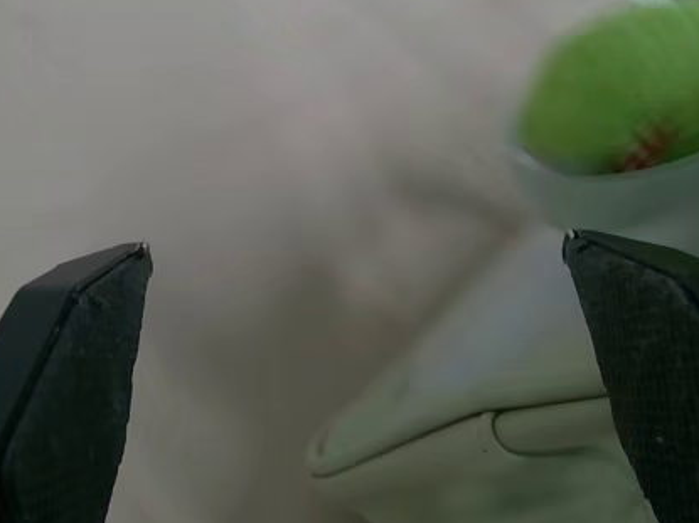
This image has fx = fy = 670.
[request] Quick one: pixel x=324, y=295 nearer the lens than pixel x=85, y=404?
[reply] no
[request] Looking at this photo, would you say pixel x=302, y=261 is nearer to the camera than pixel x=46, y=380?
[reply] no
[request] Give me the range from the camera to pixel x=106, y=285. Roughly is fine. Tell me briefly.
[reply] I'd estimate 3 inches.
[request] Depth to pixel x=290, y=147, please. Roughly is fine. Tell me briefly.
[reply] The depth is 11 inches.
